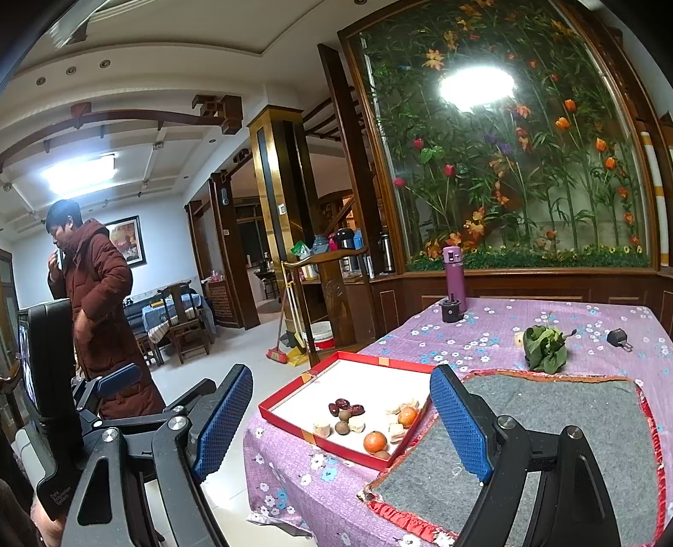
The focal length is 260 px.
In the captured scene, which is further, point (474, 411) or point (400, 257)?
point (400, 257)

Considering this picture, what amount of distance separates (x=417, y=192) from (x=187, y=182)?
477.3 cm

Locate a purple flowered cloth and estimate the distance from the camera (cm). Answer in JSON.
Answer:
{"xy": [293, 486], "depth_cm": 29.7}

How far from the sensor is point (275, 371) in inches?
91.57

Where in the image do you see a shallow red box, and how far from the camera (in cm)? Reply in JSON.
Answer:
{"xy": [290, 389], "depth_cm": 49.1}

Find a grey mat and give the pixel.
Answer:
(569, 418)

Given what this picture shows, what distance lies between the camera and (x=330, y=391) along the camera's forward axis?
1.633 feet

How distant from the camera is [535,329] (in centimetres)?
53.0

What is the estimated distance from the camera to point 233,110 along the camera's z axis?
2.149 m

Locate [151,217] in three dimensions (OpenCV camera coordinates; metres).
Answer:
(-3.928, -1.300, 4.519)

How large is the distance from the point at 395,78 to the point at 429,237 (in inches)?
49.37

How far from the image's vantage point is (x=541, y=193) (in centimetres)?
114.6

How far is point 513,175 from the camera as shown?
1231 millimetres

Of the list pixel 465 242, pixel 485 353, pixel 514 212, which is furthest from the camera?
pixel 465 242

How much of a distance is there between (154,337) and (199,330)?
656mm

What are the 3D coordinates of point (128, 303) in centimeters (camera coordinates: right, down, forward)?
(-373.1, 42.8, 361.6)

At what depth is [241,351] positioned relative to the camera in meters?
3.018

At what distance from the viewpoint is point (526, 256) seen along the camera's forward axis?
1291 millimetres

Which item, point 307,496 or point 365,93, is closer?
point 307,496

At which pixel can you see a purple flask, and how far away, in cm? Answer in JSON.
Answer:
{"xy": [455, 277], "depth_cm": 81.2}

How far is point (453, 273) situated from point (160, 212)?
586.2cm
